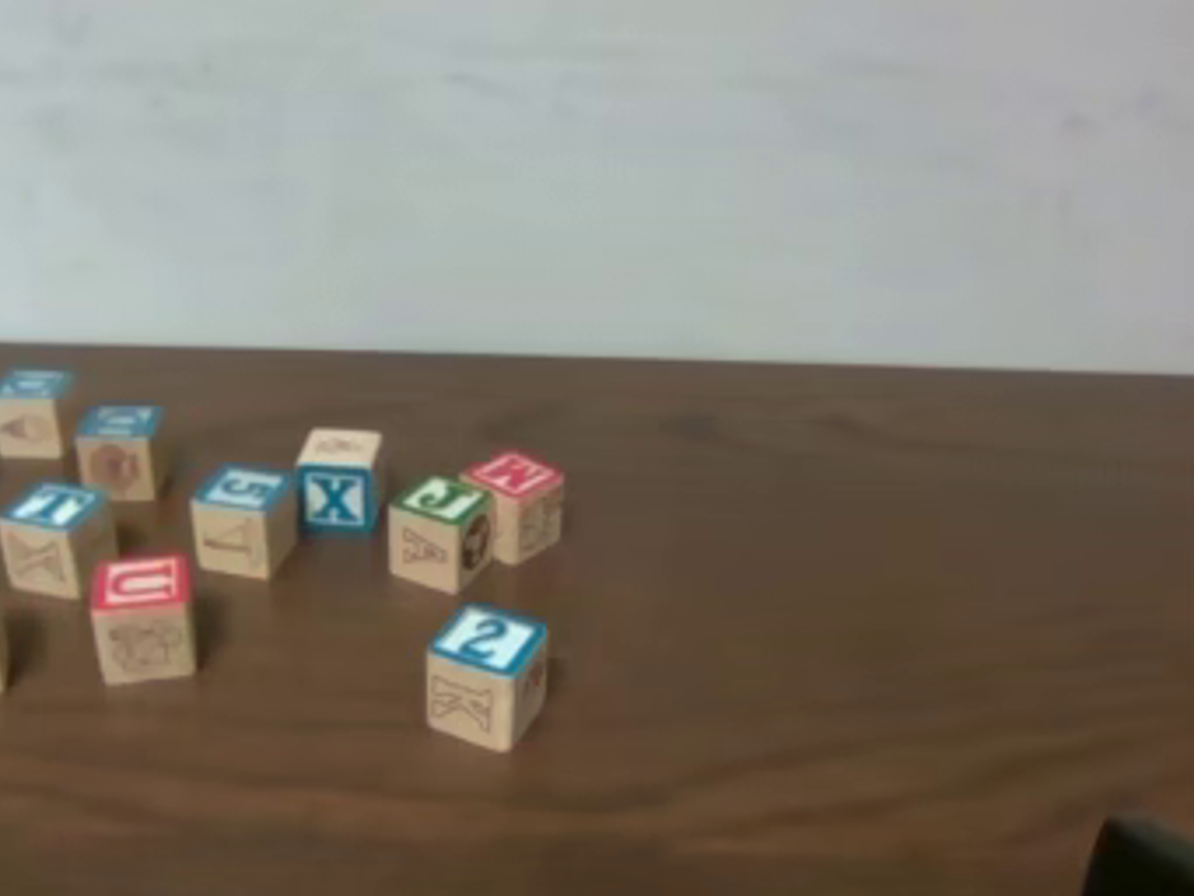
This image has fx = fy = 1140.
Tell me if the cube at x=484, y=652 would slide into a 2 cm opening without touching the sides. (yes/no) No.
